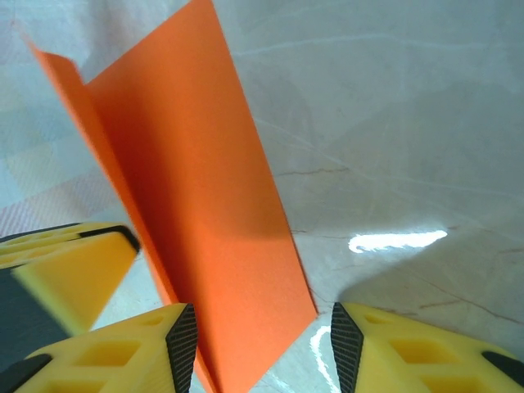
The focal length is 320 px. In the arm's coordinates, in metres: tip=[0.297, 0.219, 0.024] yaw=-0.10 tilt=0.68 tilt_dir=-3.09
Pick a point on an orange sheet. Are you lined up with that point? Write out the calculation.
Orange sheet: pixel (164, 120)
Going straight down, the gripper lands at: (288, 291)
Error right in the picture ≈ -0.049 m
Error up in the picture ≈ 0.046 m
Picture right, in the arm's axes = (cos(yaw), sin(yaw)) = (cos(-0.10), sin(-0.10)) = (0.995, -0.100)
Picture up, in the arm's axes = (-sin(yaw), cos(yaw)) = (0.100, 0.995)
Move = error right * picture right + error up * picture up = -0.049 * (0.995, -0.100) + 0.046 * (0.100, 0.995) = (-0.044, 0.051) m
New position = tip + move = (0.297, 0.219) + (-0.044, 0.051) = (0.253, 0.270) m
Distance to move = sqrt((-0.044)^2 + 0.051^2) = 0.067 m
Lined up (within 0.02 m)? 0.067 >= 0.02, so no
